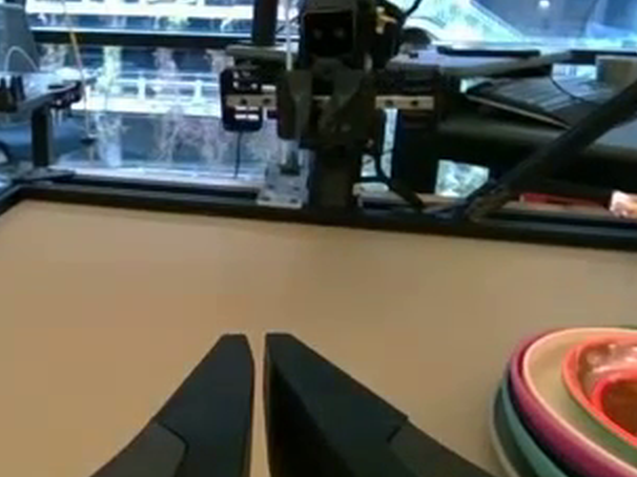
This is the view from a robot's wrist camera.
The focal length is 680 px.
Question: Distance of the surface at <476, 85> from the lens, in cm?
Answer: 116.4 cm from the camera.

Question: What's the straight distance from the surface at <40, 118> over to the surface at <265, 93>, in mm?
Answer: ~1833 mm

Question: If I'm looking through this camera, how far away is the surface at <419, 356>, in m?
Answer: I'd estimate 0.500 m.

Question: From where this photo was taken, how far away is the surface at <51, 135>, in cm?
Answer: 225.2 cm.

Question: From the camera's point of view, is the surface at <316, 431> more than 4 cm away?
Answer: Yes

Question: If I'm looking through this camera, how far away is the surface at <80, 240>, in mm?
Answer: Roughly 640 mm from the viewpoint.

